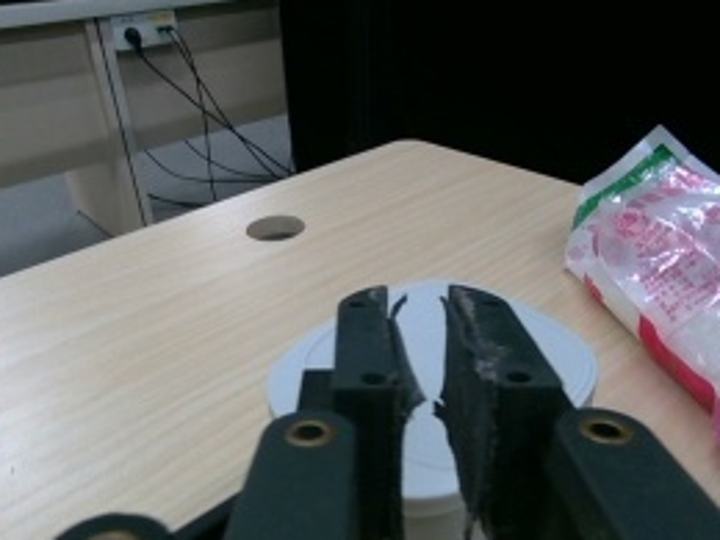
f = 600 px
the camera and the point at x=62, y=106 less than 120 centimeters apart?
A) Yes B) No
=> B
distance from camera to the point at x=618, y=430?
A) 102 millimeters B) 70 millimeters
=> B
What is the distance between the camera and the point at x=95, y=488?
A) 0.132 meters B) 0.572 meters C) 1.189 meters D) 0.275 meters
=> D
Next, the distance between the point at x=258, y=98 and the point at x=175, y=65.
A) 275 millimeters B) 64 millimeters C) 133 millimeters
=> A
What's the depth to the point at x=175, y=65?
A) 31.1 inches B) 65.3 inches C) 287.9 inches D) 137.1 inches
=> B
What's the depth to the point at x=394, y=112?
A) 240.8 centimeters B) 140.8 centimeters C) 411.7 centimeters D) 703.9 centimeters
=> B
